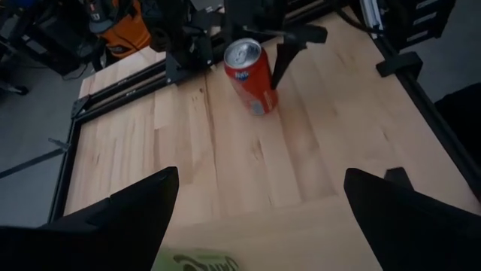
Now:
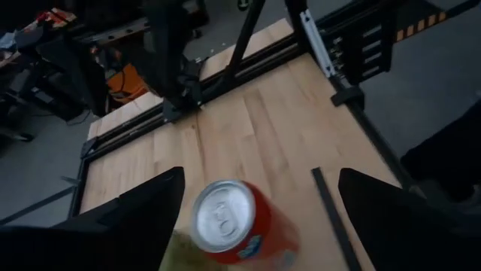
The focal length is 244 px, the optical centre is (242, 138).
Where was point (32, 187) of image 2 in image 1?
[29, 142]
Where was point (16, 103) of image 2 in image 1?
[7, 52]
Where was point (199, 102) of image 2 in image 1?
[209, 61]
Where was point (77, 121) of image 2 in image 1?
[73, 76]
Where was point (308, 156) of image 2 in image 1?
[344, 136]
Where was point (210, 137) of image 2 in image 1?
[221, 104]
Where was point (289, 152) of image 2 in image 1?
[320, 129]
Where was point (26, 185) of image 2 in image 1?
[23, 140]
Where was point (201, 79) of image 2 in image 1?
[212, 33]
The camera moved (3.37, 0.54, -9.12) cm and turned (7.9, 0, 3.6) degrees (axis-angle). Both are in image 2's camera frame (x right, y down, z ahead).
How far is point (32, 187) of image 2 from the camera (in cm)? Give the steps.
In image 1: (29, 142)
Lens distortion: small
With the camera's turn undone = (29, 142) rotated by (-7.9, 0, -3.6) degrees = (27, 190)
Disparity in x = 27 - 32 = -5 px, too small to triangulate
Estimated depth ≈ 236.8 cm
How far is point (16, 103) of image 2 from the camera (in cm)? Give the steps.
In image 1: (7, 52)
Lens distortion: small
With the camera's turn undone = (7, 52) rotated by (-7.9, 0, -3.6) degrees = (11, 102)
Disparity in x = 11 - 16 = -5 px, too small to triangulate
Estimated depth ≈ 334.5 cm
